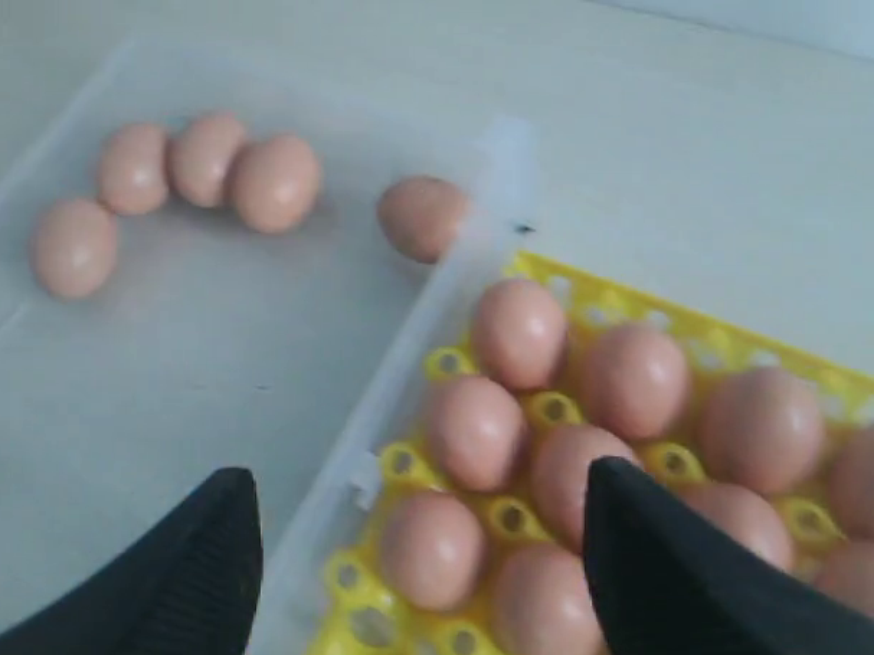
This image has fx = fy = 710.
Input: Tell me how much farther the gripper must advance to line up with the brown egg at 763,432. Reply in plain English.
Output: About 12.0 cm along the axis.
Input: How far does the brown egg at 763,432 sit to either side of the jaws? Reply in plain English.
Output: 12.4 cm to the right, approximately.
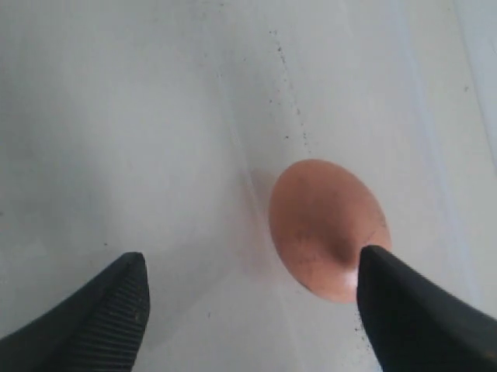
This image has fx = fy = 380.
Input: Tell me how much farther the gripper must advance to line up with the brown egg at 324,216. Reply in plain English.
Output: About 1.2 cm along the axis.
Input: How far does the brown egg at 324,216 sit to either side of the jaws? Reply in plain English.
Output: 2.4 cm to the right, approximately.
